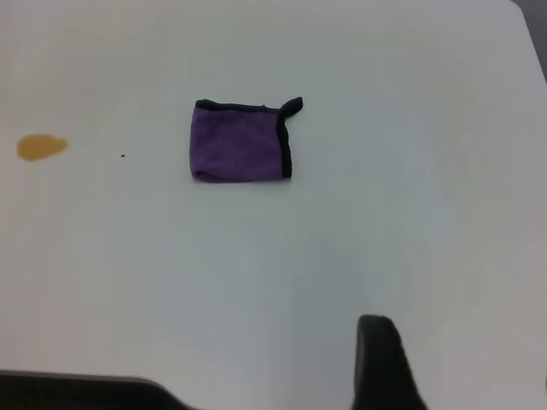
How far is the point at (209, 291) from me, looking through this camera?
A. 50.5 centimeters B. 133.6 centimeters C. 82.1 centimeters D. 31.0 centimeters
A. 50.5 centimeters

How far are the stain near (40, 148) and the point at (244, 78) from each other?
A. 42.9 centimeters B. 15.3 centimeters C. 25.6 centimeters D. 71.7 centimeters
C. 25.6 centimeters

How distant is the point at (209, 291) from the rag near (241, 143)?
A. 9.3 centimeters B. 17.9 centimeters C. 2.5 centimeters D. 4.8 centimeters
B. 17.9 centimeters

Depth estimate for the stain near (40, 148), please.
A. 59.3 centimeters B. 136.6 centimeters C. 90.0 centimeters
A. 59.3 centimeters

